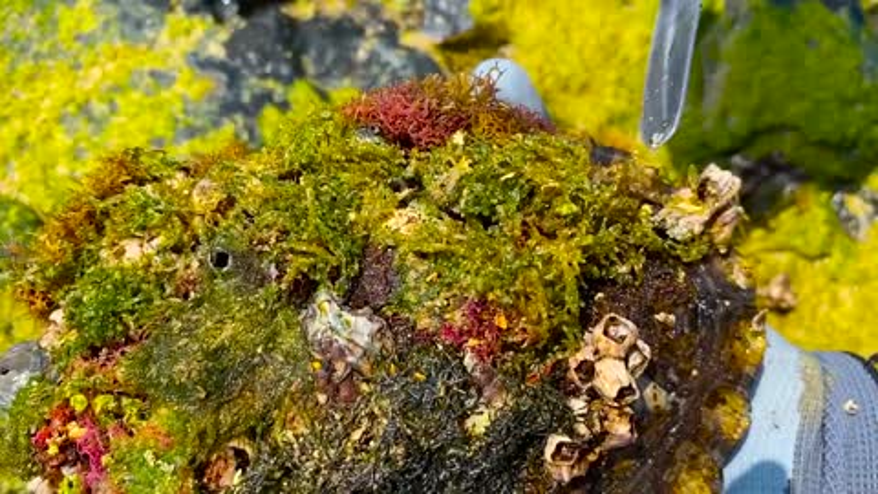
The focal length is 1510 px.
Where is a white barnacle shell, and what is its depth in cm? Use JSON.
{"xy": [699, 205], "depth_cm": 39.8}
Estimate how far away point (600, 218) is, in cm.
38.0
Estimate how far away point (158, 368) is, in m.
0.348
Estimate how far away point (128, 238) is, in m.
0.370
